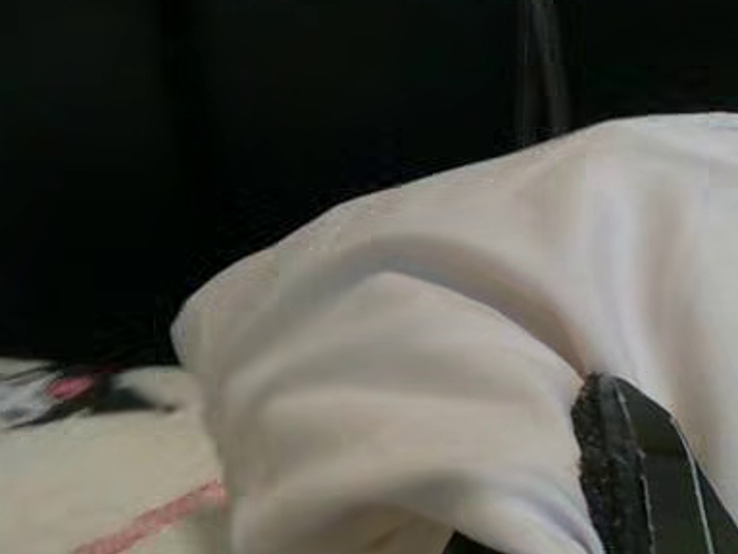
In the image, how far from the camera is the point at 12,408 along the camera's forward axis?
2.489 feet

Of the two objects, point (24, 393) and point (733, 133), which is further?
point (24, 393)

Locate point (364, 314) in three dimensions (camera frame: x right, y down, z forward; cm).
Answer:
(0.0, 0.6, 12.8)

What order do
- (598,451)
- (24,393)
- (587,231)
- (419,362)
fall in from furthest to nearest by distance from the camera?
(24,393), (587,231), (419,362), (598,451)

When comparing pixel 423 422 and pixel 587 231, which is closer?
pixel 423 422

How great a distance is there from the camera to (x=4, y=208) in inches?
40.39

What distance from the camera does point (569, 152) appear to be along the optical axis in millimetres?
165

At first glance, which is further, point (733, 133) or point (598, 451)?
point (733, 133)

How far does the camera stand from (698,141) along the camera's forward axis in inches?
6.79

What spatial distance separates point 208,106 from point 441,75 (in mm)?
269

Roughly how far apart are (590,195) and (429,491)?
8.3cm

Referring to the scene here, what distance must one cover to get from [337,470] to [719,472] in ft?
0.155

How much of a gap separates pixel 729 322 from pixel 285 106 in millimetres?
851

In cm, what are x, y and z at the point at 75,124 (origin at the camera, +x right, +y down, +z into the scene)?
(-33.6, -17.7, 96.9)

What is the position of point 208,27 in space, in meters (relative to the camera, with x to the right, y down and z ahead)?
(-0.173, -0.273, 0.899)

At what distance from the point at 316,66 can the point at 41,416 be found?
0.455 meters

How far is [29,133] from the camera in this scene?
0.981 m

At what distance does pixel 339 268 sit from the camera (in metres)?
0.141

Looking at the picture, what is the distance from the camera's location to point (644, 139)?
0.174 metres

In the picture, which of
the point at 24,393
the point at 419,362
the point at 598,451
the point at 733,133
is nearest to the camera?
the point at 598,451

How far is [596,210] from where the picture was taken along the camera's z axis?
14.1 centimetres

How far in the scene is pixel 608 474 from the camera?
0.079 m

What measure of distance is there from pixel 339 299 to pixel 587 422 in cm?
5.8
